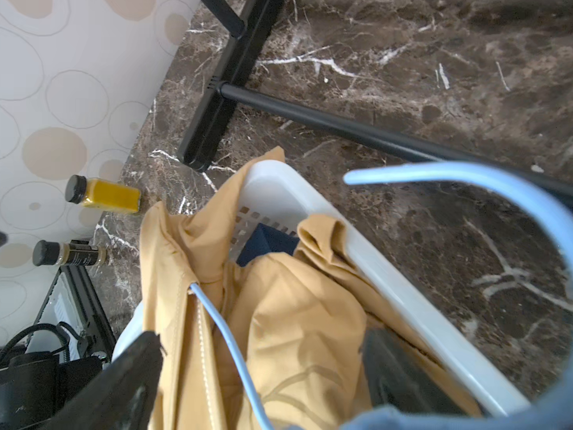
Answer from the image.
Forward distance along the approach axis, fingertips to the small bottle @ (95, 193) (inches)?

Counting only the direction the gripper points, the small bottle @ (95, 193) is ahead of the jaw tips by 12.3 inches.

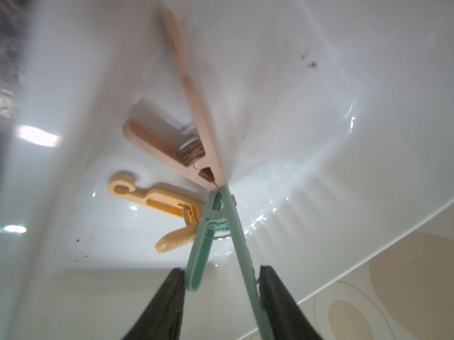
Forward distance along the approach axis, fingertips to the pink clothespin @ (193, 159) (inches)?

Counting only the direction the gripper points, the pink clothespin @ (193, 159) is ahead of the jaw tips by 0.9 inches.

